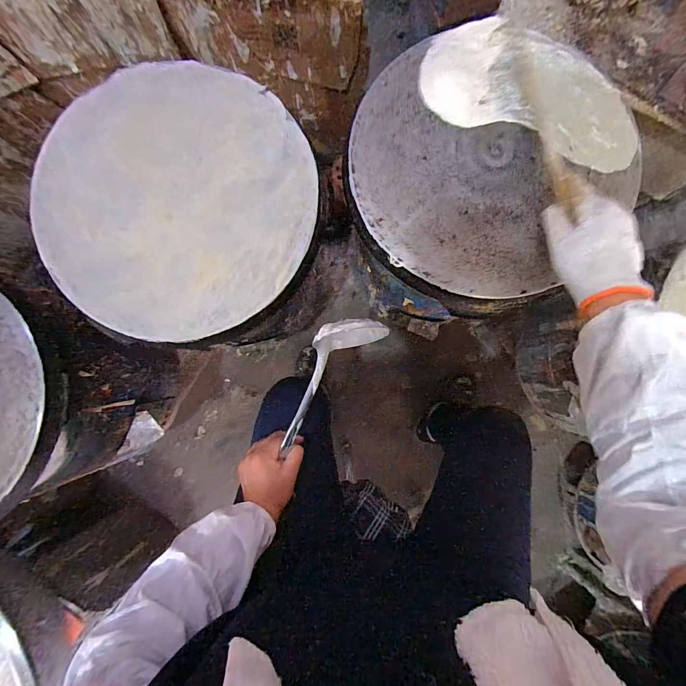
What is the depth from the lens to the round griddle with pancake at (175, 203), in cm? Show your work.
Opposite edges: (29, 201), (319, 201)
Real span across the line of sight ≈ 40.4 cm
Span in the image = 319 − 29 = 290 px
Focal length ≈ 350 px
Distance from the camera = focal length × real span ÷ span in the image = 350 × 40.4 ÷ 290 = 48.8 cm
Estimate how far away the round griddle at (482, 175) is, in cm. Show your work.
Opposite edges: (492, 16), (492, 316)
Real span across the line of sight ≈ 40.7 cm
Span in the image = 316 − 16 = 300 px
Distance from the camera = focal length × real span ÷ span in the image = 350 × 40.7 ÷ 300 = 47.5 cm
